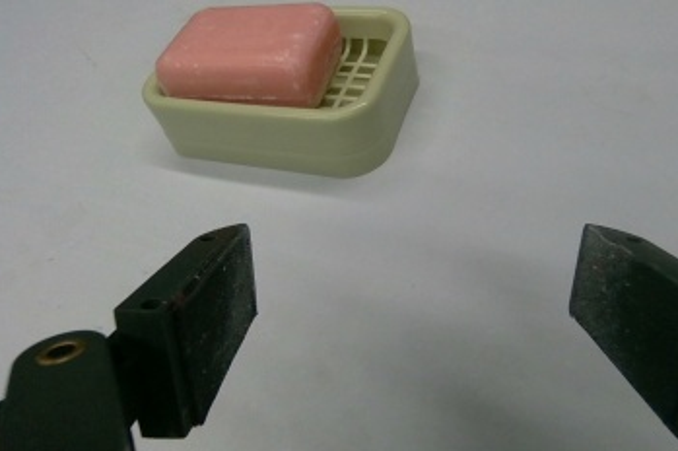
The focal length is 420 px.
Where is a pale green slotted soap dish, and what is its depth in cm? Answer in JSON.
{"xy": [331, 140], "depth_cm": 17.6}
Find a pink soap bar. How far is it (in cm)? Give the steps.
Location: (249, 53)
Edges: (162, 55), (339, 55)
Apparent size = 339 - 162 = 177 px
Actual size ≈ 8.1 cm
Depth = focal length · actual size / apparent size = 420 · 8.1 / 177 = 19.2 cm
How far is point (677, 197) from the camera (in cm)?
16.1
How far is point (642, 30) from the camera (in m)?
0.220
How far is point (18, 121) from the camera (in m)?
0.264
